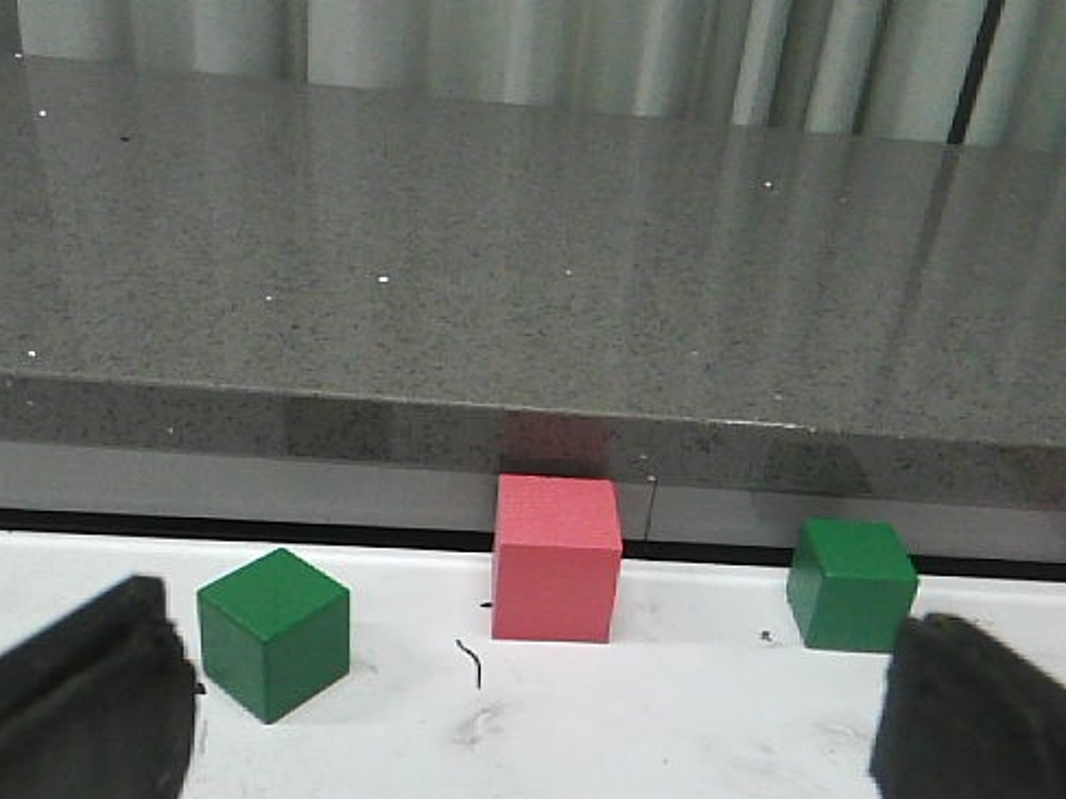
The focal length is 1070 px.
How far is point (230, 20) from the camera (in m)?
1.042
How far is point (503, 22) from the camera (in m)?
1.060
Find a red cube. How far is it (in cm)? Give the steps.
Position in the image: (560, 522)
Edge pixels: (552, 641), (561, 480)
Span in the image = sqrt((561 - 552)^2 + (641 - 480)^2) = 161 px
Actual span: about 8.1 cm
Depth = focal length * actual span / span in the image = 1070 * 8.1 / 161 = 53.8 cm
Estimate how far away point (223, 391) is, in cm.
53.9
